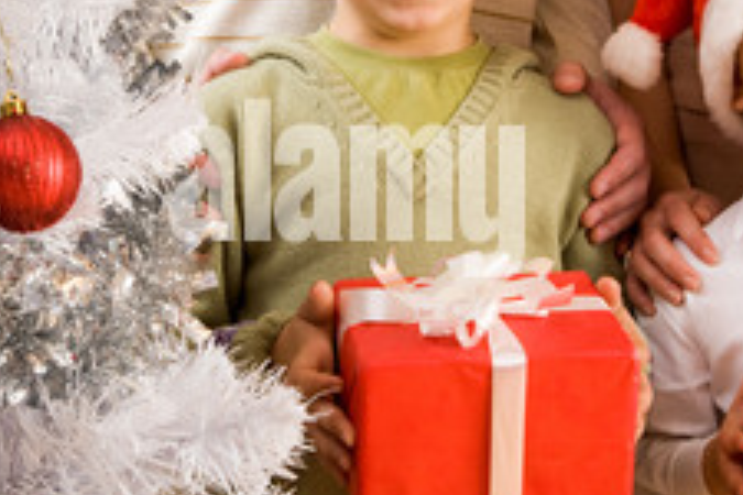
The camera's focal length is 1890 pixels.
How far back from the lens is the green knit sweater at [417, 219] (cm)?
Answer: Its depth is about 160.9 cm.
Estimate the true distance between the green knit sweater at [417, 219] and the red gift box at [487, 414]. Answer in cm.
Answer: About 28.9 cm, straight-line.
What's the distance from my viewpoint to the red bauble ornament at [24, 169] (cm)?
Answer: 122.3 cm.
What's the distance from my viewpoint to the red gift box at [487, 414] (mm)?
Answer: Roughly 1361 mm.
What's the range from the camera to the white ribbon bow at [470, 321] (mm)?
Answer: 1371 mm from the camera.
